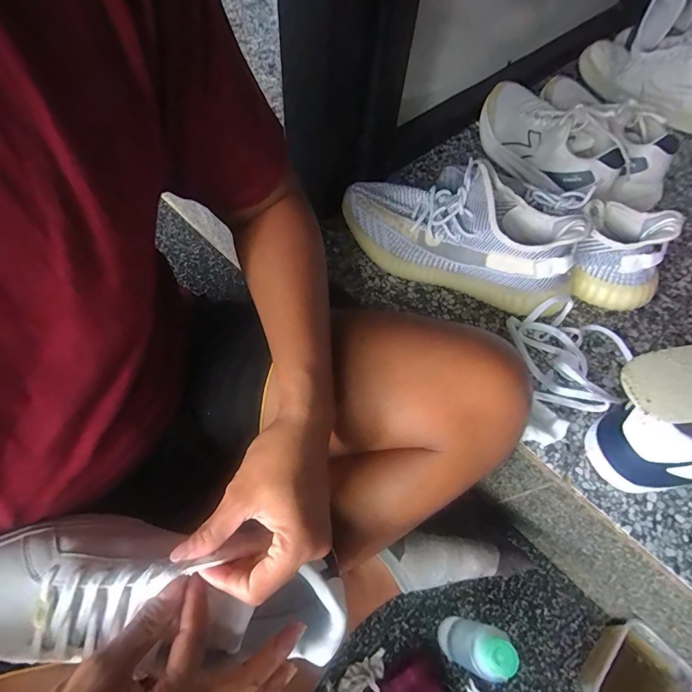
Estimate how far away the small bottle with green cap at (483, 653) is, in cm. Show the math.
Edges: (439, 625), (518, 670)
Actual size ≈ 9.6 cm
Size in the image = √((518 - 439)² + (670 - 625)²) = 91 px
Focal length ≈ 400 px
Distance = focal length × actual size / size in the image = 400 × 9.6 / 91 = 42.2 cm
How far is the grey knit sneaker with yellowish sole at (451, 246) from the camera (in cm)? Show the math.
Edges: (347, 190), (573, 263)
Actual size ≈ 28.7 cm
Size in the image = √((573 - 347)² + (263 - 190)²) = 237 px
Distance = focal length × actual size / size in the image = 400 × 28.7 / 237 = 48.4 cm
